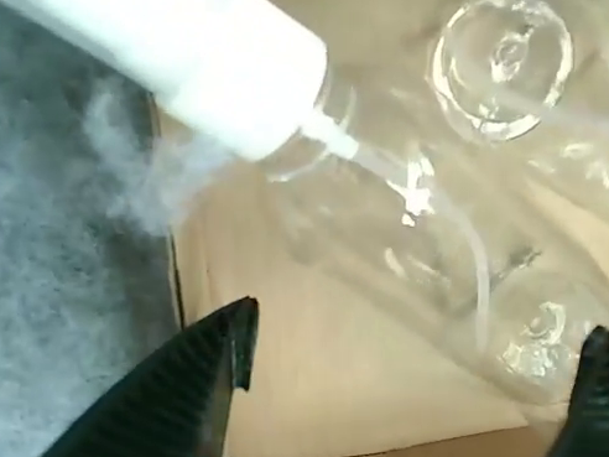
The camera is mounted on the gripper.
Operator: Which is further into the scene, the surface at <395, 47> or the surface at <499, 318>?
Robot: Measured from the camera, the farther of the surface at <395, 47> and the surface at <499, 318> is the surface at <499, 318>.
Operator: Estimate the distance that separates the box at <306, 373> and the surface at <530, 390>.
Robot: A string stretched from the box at <306, 373> to the surface at <530, 390> would measure 0.075m.
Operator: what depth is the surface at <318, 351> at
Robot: The camera sees the surface at <318, 351> at a depth of 0.162m.
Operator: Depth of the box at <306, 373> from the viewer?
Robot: Measured from the camera, the box at <306, 373> is 0.164m away.
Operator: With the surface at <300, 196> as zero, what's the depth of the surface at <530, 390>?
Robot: The difference in camera distance, the surface at <530, 390> minus the surface at <300, 196>, is 0.038m.
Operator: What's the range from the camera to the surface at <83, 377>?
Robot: The range from the camera to the surface at <83, 377> is 0.153m.
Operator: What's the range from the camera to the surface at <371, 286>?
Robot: The depth of the surface at <371, 286> is 0.158m.
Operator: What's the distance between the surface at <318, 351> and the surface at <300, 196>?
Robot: The 3D distance between the surface at <318, 351> and the surface at <300, 196> comes to 0.048m.
